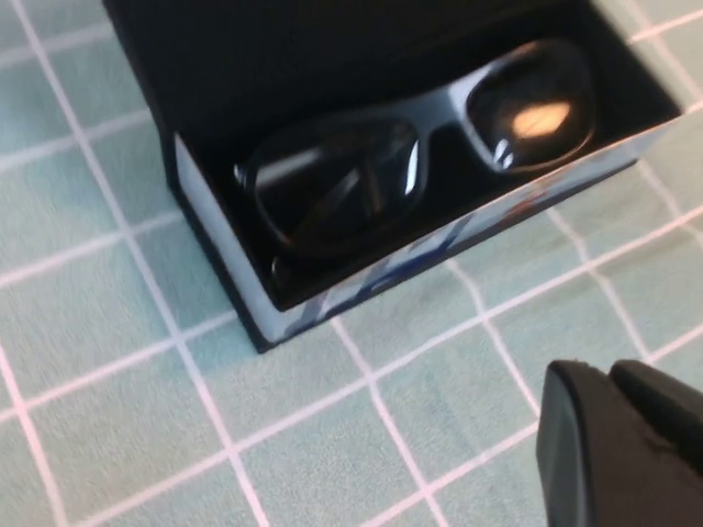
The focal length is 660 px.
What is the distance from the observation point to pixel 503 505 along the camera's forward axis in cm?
20.5

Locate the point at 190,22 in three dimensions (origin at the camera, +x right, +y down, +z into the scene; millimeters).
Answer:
(-45, -72, 191)

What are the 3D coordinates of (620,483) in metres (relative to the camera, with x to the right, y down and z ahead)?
(0.033, 0.026, 0.081)

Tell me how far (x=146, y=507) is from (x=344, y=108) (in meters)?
0.134

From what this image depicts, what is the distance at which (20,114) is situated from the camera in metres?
0.230

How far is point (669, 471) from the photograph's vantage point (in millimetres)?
85

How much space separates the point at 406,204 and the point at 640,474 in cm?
13.3

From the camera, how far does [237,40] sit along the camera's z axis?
19.7cm

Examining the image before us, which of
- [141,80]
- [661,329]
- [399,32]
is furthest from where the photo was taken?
[661,329]

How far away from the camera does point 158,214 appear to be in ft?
0.737

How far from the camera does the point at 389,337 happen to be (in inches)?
8.68

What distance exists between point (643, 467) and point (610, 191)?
0.194 metres

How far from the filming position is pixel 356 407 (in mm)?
210

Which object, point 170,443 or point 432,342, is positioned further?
point 432,342

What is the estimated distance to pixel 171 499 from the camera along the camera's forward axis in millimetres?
192

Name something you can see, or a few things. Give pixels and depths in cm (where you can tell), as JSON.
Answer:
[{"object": "glasses", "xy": [417, 154]}, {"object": "case", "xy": [225, 281], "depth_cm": 21.8}]

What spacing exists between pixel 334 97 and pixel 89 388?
0.383 ft

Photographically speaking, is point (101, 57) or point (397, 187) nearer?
point (397, 187)
